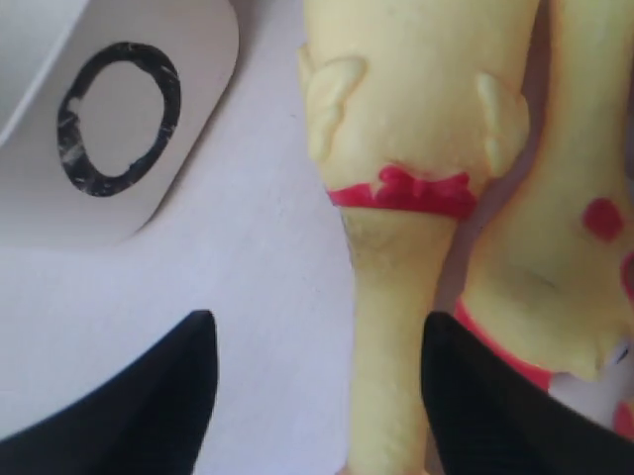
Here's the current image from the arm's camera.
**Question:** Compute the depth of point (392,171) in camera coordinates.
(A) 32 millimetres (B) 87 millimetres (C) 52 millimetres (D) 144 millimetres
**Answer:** D

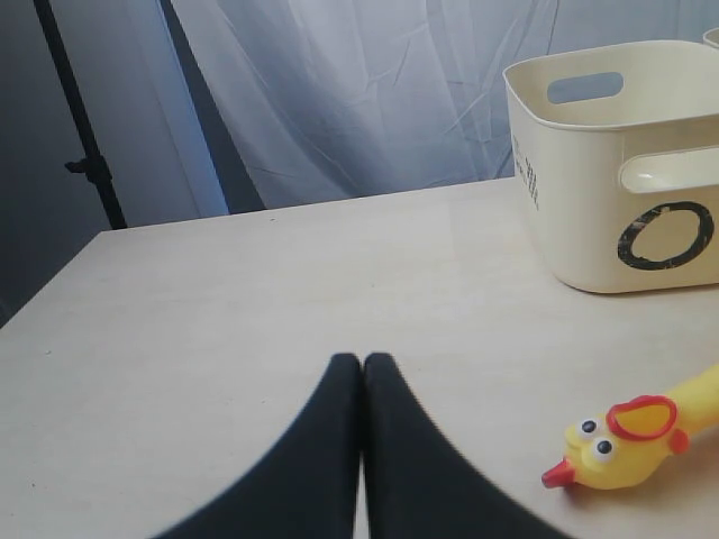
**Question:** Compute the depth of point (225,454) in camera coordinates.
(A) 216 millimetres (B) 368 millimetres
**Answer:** B

